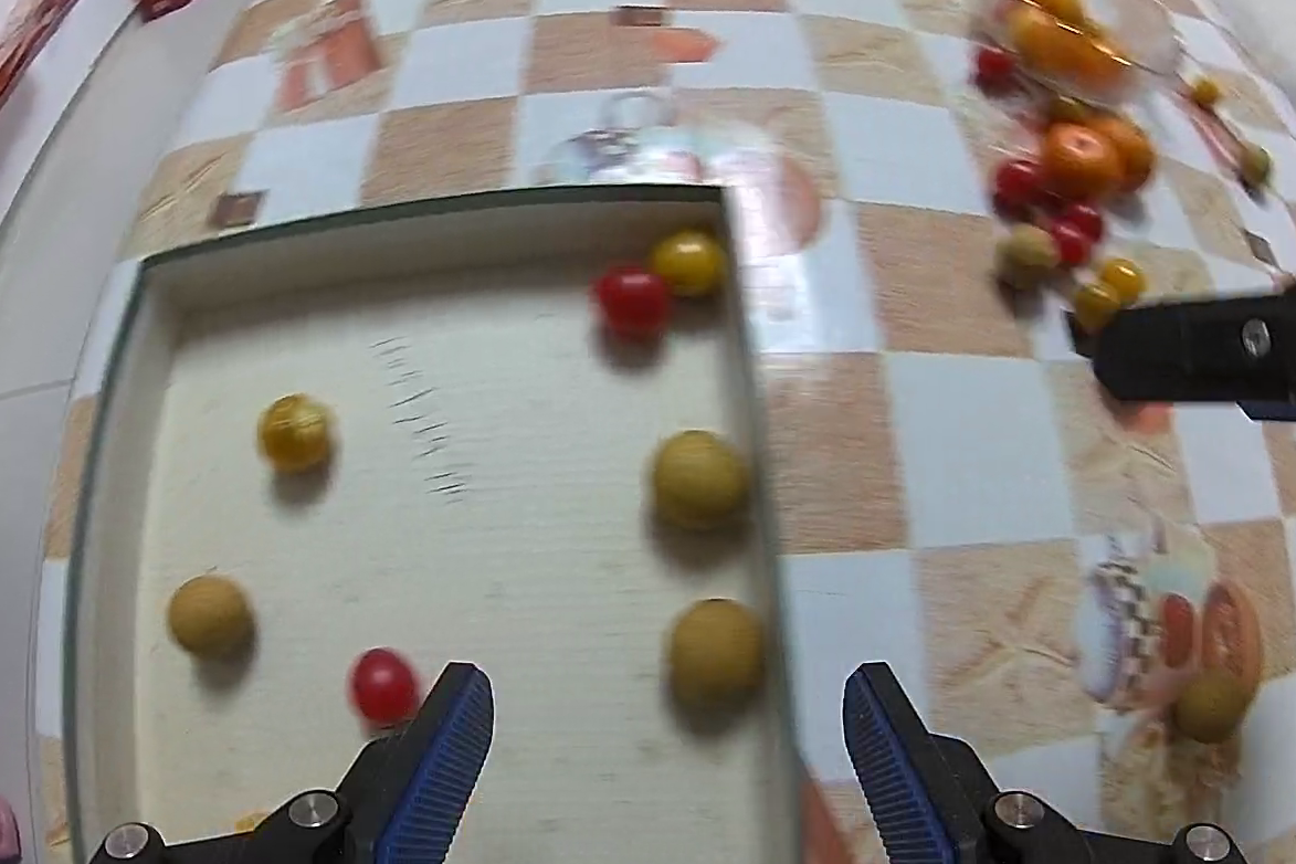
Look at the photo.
Q1. Along the image's horizontal, which way should someone push the tan round fruit at [209, 609] to move it toward the red tomato at [633, 299], right or left?
A. left
B. right
A1. B

Q2. Suppose the gripper picks items starting from the bottom of the frame and working up. Which of the red tomato at [633, 299] or the tan round fruit at [209, 609] does it pick second?
A. the red tomato
B. the tan round fruit
A2. A

Q3. If the tan round fruit at [209, 609] tows the red tomato at [633, 299] behind it, which way is the pair heading in the image, left or right?
A. left
B. right
A3. A

Q4. Measuring in pixels up from the bottom edge of the photo, is the tan round fruit at [209, 609] at a greater height than the red tomato at [633, 299]?
A. yes
B. no
A4. B

